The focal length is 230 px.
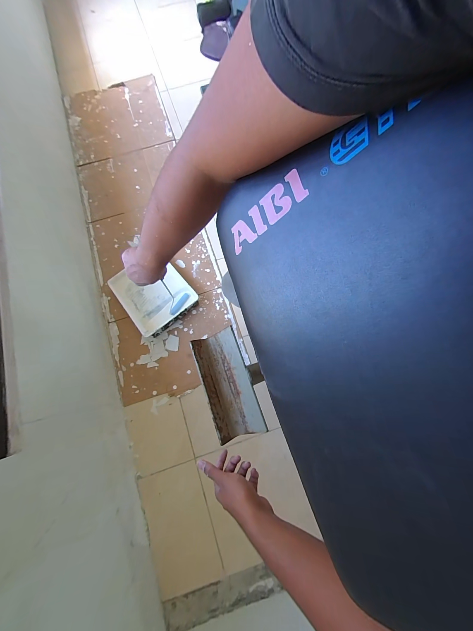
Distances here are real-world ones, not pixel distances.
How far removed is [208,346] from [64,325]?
0.92 m

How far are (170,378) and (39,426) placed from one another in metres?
0.47

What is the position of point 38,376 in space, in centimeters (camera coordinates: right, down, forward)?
(-72.8, 22.2, 85.3)

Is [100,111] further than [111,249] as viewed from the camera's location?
Yes

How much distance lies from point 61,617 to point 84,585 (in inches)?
2.80

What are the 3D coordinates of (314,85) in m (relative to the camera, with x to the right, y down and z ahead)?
(0.051, -0.150, 0.152)

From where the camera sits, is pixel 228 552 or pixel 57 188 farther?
pixel 57 188

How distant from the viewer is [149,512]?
0.89 meters

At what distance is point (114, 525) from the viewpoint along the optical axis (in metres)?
0.77

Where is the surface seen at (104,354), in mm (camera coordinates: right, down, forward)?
(-585, 171, 1029)

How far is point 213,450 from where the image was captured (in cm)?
92.7

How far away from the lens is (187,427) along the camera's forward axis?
0.96 m

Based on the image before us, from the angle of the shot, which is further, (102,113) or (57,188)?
(102,113)

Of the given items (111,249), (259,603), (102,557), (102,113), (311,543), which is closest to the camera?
(311,543)

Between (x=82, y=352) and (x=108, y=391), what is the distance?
0.651 ft

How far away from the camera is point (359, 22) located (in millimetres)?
121

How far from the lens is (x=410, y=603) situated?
183mm

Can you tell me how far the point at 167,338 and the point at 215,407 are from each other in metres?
0.77

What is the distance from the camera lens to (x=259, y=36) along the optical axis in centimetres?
15.5

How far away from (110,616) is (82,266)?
1247mm

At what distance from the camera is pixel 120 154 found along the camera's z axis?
4.315 feet

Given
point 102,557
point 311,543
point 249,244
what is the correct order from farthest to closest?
point 102,557 > point 311,543 > point 249,244

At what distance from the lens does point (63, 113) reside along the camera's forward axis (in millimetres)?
1414
